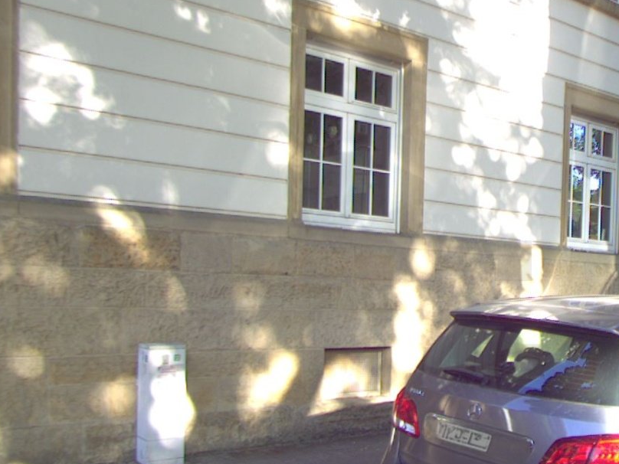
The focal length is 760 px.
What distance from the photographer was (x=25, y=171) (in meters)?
6.02

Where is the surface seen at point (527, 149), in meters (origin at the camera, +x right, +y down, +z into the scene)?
(2.55, -0.94, 8.76)

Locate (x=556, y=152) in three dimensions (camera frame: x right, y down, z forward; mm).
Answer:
(2989, -943, 9018)

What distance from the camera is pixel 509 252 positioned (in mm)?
8506

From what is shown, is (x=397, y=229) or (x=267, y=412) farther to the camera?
(x=397, y=229)

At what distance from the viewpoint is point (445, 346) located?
3978mm

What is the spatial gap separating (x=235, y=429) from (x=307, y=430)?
0.72 meters

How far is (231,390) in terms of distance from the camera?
667cm

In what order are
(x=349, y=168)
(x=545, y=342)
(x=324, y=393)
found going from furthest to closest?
(x=349, y=168) → (x=324, y=393) → (x=545, y=342)

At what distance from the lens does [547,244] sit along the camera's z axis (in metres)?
8.82

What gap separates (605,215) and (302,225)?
523 cm

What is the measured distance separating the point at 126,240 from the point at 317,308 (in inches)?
72.0

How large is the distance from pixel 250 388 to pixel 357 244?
1.68 meters

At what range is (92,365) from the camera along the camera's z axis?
6119mm

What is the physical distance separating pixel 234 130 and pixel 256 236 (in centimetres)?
89

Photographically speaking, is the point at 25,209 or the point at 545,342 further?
the point at 25,209

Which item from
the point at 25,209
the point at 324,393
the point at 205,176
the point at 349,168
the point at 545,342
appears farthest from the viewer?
the point at 349,168

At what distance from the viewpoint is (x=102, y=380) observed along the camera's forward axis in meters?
6.14

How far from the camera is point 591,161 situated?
9.71m

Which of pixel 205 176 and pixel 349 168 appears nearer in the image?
pixel 205 176

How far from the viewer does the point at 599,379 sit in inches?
127

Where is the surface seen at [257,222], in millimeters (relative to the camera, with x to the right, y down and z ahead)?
(-433, -73, 6877)

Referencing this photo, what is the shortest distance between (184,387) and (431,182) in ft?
11.1
